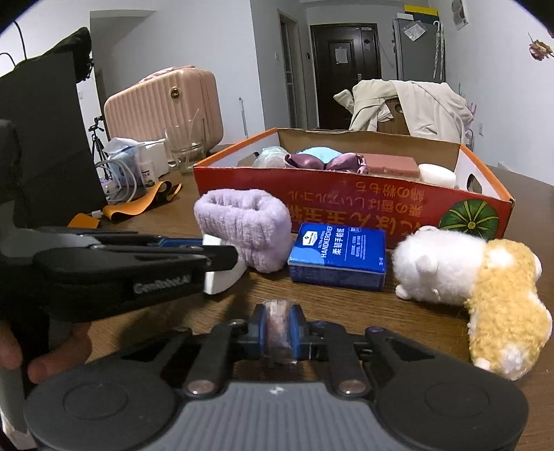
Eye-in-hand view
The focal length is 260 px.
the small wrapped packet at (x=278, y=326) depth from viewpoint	131mm.
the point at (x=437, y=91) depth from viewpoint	752mm.
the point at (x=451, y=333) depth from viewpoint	144mm.
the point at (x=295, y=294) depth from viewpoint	198mm.
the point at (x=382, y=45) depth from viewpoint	3027mm.
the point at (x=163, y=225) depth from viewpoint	320mm.
